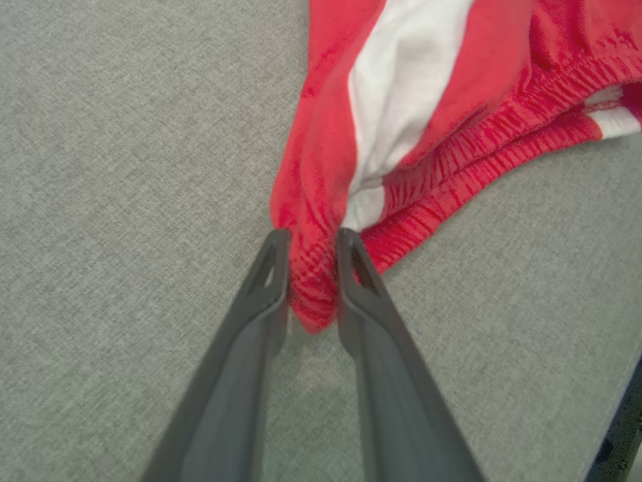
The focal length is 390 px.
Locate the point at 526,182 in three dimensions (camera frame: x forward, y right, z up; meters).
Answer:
(0.168, 0.089, 0.026)

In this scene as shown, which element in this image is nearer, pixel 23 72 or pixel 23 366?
pixel 23 366

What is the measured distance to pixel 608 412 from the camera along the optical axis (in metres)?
0.149

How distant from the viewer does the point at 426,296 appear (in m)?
0.145

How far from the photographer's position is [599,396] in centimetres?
15.2

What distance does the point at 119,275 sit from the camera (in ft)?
0.428

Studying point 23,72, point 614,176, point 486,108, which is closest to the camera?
point 486,108

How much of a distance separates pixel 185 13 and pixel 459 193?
0.152m

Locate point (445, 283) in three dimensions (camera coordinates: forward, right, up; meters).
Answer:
(0.148, 0.047, -0.016)

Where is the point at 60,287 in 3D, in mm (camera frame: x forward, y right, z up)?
(127, -90, -16)

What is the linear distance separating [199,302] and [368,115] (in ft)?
0.273

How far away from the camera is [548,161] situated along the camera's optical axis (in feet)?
0.570

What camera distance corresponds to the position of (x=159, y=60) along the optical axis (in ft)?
0.533

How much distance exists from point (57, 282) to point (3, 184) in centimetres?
4.8

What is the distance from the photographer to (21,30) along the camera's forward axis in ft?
0.540

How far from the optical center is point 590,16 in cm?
15.7

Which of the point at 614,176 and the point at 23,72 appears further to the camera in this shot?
the point at 614,176

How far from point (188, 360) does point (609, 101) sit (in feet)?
0.673

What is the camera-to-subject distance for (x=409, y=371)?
0.217ft

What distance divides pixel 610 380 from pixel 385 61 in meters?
0.150

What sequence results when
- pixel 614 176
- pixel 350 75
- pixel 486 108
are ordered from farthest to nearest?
pixel 614 176 → pixel 486 108 → pixel 350 75

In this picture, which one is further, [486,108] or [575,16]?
[575,16]

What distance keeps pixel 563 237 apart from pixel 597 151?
2.07 inches
